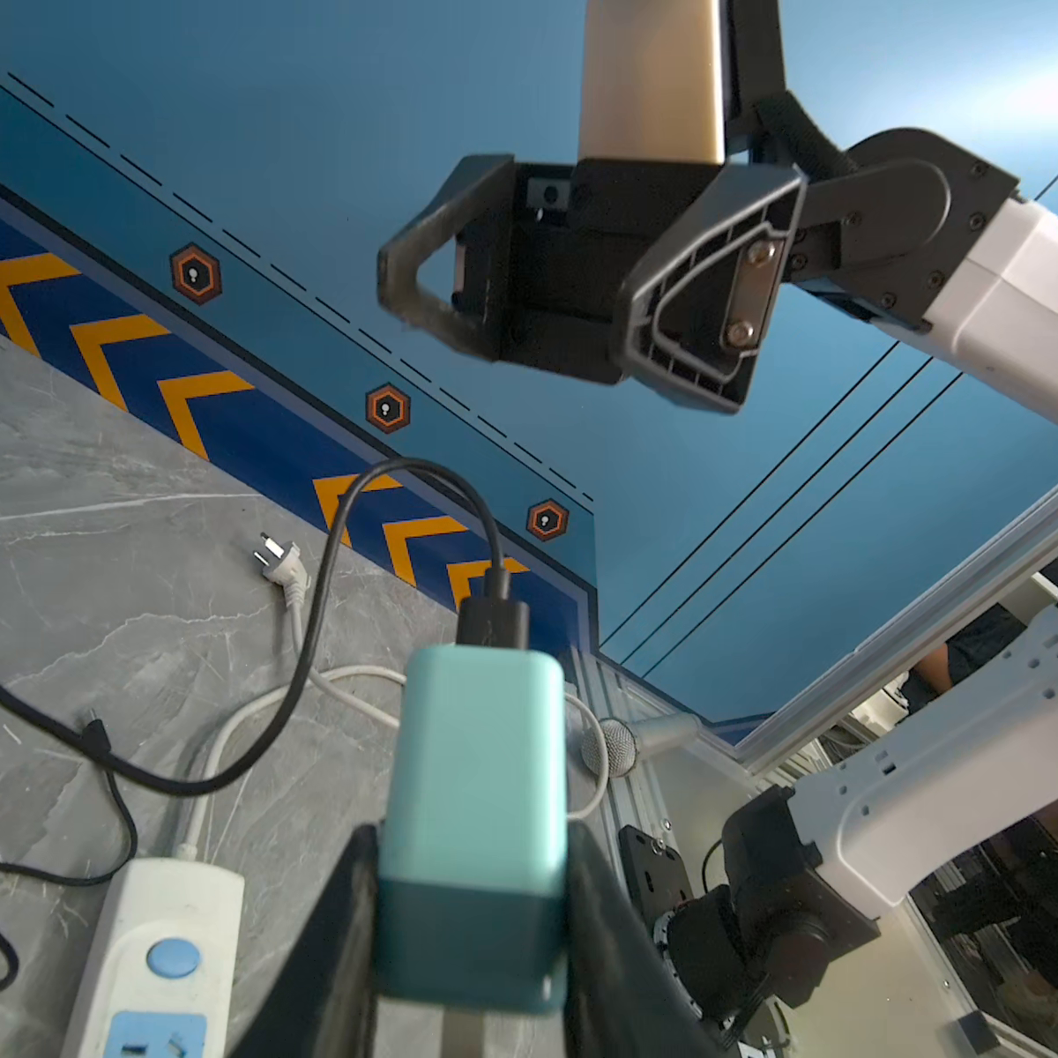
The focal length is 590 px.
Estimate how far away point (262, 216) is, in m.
0.50
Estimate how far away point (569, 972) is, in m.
0.08
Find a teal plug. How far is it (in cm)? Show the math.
Position in the image: (477, 802)
Opposite edges: (383, 828), (566, 829)
Size in pixels = sqrt((566 - 383)**2 + (829 - 828)**2) = 183 px
True size ~ 2.6 cm
Distance = focal length * true size / size in pixels = 590 * 2.6 / 183 = 8.4 cm
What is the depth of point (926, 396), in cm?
57.6
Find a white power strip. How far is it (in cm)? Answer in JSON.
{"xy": [153, 997], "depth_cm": 22.3}
